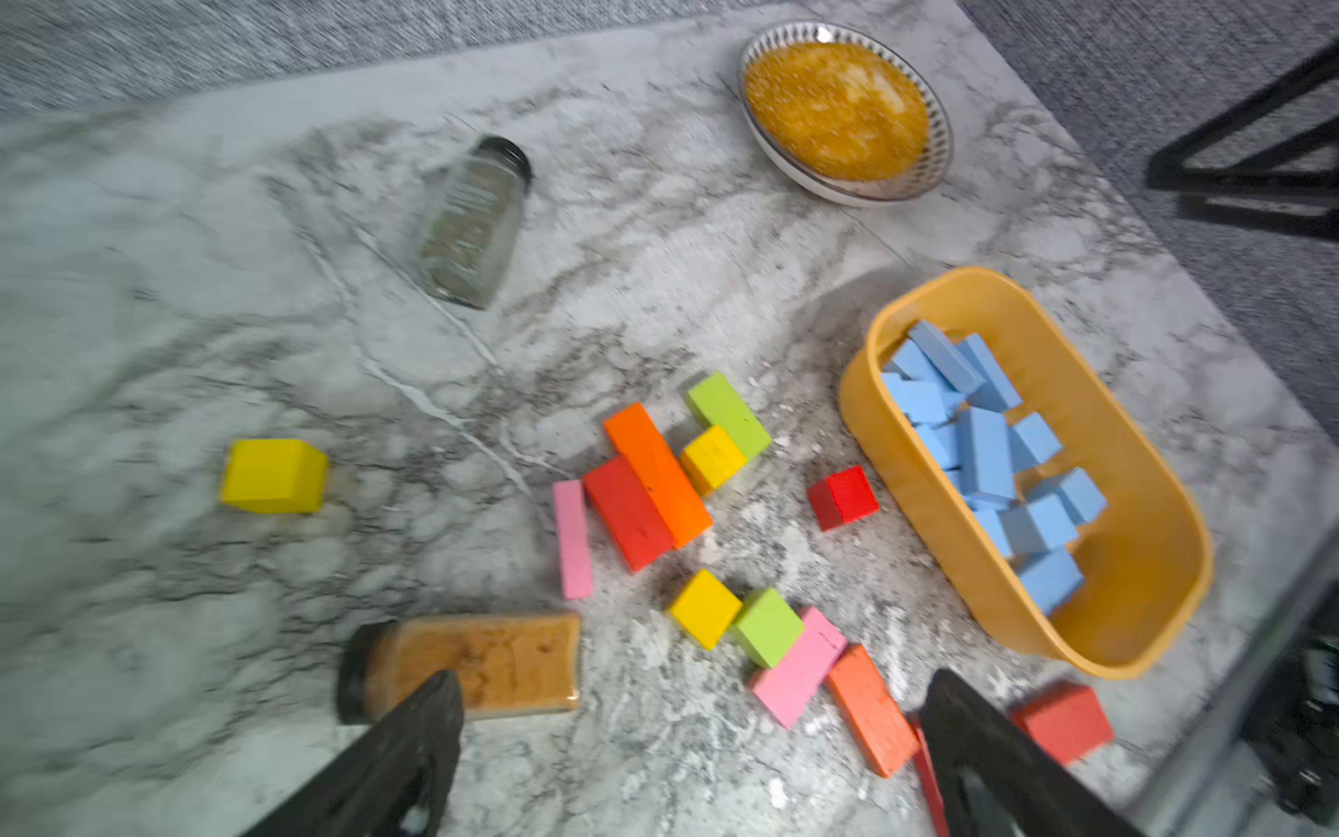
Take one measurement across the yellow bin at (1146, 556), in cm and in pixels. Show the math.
Real size ≈ 16.5 cm
Edge pixels: (932, 552), (1121, 408)
Size in pixels = √((1121 − 932)² + (552 − 408)²) = 238 px
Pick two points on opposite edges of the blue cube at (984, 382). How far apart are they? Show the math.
Real size ≈ 5.9 cm
Edge pixels: (958, 342), (1003, 411)
Size in pixels = √((1003 − 958)² + (411 − 342)²) = 82 px
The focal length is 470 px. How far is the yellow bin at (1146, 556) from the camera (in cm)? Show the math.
Distance = focal length × real size ÷ size in pixels = 470 × 16.5 ÷ 238 = 32.6 cm
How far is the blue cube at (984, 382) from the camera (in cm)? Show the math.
Distance = focal length × real size ÷ size in pixels = 470 × 5.9 ÷ 82 = 33.8 cm
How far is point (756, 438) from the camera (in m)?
0.308
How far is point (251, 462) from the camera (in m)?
0.231
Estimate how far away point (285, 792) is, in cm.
21.6
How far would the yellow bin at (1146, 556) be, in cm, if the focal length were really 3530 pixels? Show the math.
Distance = focal length × real size ÷ size in pixels = 3530 × 16.5 ÷ 238 = 244.7 cm
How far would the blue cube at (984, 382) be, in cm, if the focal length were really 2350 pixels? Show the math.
Distance = focal length × real size ÷ size in pixels = 2350 × 5.9 ÷ 82 = 169.1 cm
